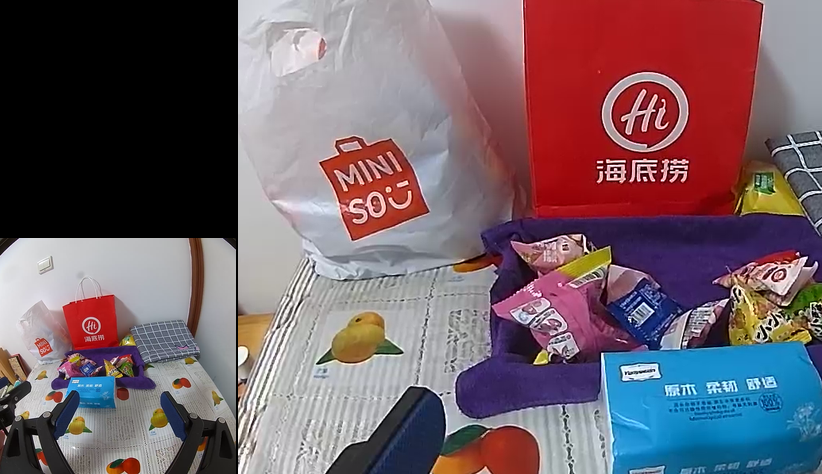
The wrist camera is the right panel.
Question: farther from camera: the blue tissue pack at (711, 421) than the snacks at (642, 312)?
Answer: No.

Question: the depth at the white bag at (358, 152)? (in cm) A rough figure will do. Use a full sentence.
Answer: Looking through the camera, the white bag at (358, 152) is about 43 centimeters away.

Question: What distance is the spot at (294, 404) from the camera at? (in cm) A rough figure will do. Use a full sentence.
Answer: The camera sees the spot at (294, 404) at a depth of 38 centimeters.

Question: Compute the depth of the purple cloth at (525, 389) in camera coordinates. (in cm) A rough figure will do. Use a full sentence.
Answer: Along the camera's viewing axis, the purple cloth at (525, 389) is 36 centimeters out.

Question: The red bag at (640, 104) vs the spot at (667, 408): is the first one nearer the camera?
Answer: No.

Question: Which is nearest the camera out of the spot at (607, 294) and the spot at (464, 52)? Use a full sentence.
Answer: Of the spot at (607, 294) and the spot at (464, 52), nearest the camera position is the spot at (607, 294).

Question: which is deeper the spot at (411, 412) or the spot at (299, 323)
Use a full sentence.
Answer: Of the spot at (411, 412) and the spot at (299, 323), the more distant from the viewpoint is the spot at (299, 323).

